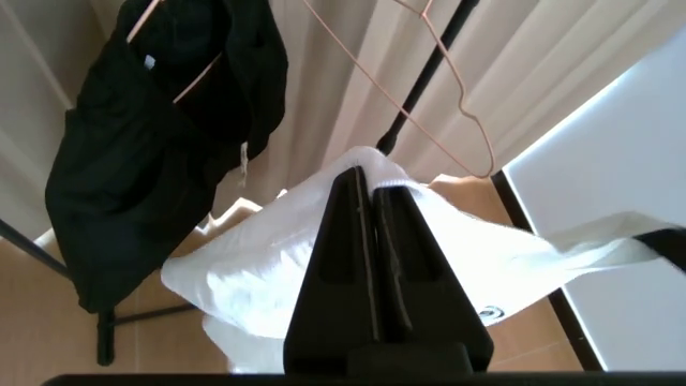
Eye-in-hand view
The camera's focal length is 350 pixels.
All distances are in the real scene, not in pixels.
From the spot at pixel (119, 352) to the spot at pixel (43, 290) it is 343 mm.
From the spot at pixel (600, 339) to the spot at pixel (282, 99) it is 1533 mm.
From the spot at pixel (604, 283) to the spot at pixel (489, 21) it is 1112 mm.
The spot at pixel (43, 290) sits 1175 mm from the camera.
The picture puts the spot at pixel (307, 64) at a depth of 853 mm.
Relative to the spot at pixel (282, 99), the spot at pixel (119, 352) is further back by 402 mm.
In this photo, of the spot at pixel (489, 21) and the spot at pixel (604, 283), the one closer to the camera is the spot at pixel (489, 21).
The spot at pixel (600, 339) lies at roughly 1389 mm from the camera.
